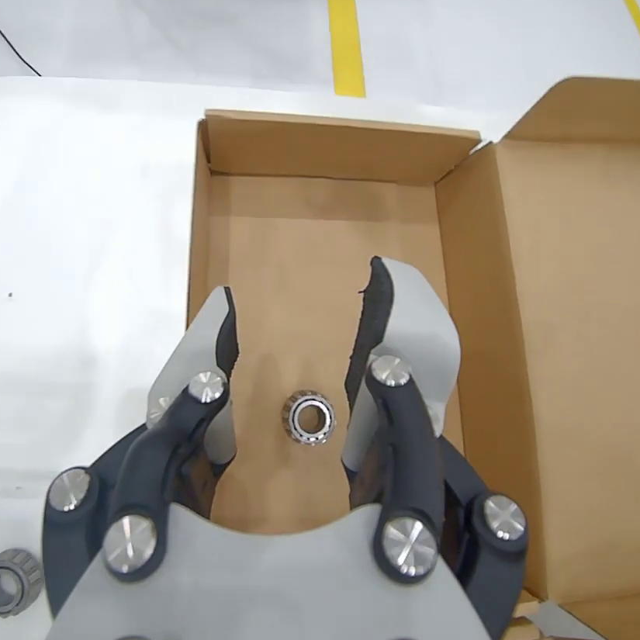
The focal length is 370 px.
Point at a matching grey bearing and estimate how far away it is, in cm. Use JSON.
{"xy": [5, 583], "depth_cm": 21.8}
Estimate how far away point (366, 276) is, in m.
0.299
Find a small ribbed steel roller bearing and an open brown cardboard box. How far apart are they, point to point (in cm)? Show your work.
Small ribbed steel roller bearing: pixel (308, 419), depth ≈ 26.6 cm
Open brown cardboard box: pixel (336, 144), depth ≈ 27.3 cm
Gap across the image ≈ 20.1 cm
Depth gap = 27.3 - 26.6 = 0.7 cm
Distance = √(gap across the image² + depth gap²) = √(20.1² + 0.7²) = 20.1 cm
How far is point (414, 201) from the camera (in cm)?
31.8
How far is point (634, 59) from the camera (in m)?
1.338
